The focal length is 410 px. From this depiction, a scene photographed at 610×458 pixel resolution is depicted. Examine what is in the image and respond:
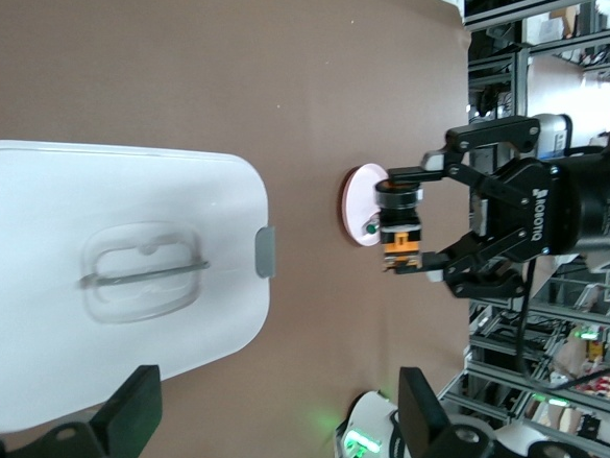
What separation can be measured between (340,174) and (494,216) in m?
0.562

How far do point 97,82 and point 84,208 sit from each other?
8.75 inches

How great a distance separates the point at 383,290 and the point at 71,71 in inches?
30.91

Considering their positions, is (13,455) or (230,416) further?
(230,416)

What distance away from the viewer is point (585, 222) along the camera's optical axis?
0.275 metres

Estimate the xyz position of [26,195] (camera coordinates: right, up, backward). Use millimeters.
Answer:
(-221, 27, -319)

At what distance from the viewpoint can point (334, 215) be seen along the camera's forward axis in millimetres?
845

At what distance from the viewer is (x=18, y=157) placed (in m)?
0.313

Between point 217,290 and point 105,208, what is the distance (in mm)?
153

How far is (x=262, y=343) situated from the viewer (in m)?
0.721

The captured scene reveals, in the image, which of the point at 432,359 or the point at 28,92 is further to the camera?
the point at 432,359

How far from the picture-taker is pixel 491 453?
0.322ft

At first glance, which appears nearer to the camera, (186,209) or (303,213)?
(186,209)

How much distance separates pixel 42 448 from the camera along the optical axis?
99 millimetres

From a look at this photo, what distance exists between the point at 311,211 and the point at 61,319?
0.514 m

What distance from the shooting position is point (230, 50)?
2.073 ft

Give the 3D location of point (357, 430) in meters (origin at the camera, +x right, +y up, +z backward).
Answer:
(0.119, -0.462, -0.915)

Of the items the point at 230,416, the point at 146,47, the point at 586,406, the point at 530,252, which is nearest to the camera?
the point at 530,252

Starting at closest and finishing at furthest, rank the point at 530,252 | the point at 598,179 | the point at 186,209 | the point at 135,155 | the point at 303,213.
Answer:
1. the point at 598,179
2. the point at 530,252
3. the point at 135,155
4. the point at 186,209
5. the point at 303,213

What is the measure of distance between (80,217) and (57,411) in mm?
170

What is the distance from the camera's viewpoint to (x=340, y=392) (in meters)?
0.904

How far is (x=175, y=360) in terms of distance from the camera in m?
0.428

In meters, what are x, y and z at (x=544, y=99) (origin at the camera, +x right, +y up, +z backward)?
(1.159, 0.625, -1.949)
